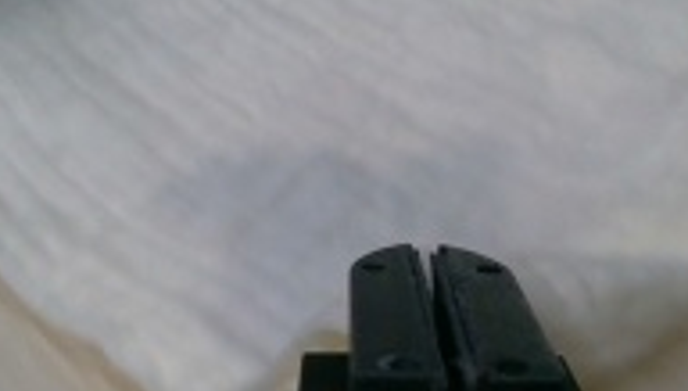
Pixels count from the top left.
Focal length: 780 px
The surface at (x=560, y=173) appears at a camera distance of 18.7 cm.
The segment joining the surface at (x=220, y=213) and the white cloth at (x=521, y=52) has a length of 9.0 cm.
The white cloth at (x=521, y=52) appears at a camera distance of 20.9 cm.
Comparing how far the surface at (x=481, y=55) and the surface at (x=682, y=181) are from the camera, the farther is the surface at (x=481, y=55).
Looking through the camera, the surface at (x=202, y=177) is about 19.4 cm away.
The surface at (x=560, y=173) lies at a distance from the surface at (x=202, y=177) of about 8.7 cm.
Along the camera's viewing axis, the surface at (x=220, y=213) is 18.8 cm out.
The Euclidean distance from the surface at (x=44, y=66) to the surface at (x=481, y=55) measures 12.1 cm.
